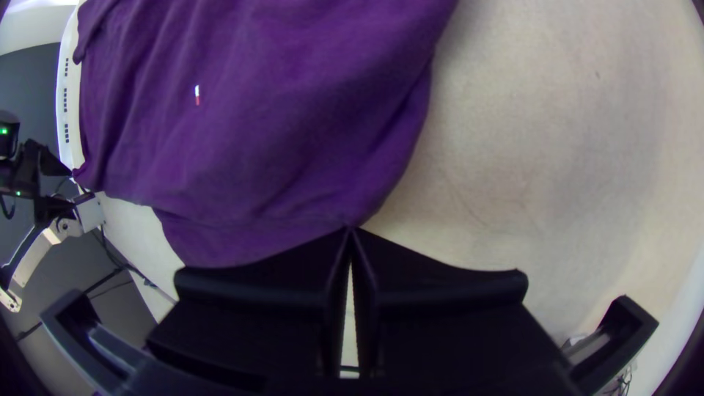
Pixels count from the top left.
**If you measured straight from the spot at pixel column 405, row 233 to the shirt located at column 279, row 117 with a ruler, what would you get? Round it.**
8 centimetres

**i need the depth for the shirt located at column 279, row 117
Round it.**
11 centimetres

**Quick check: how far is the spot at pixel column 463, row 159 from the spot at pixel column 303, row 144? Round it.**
7 centimetres

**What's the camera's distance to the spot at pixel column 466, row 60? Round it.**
9 centimetres

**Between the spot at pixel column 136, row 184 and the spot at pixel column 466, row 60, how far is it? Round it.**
27 centimetres

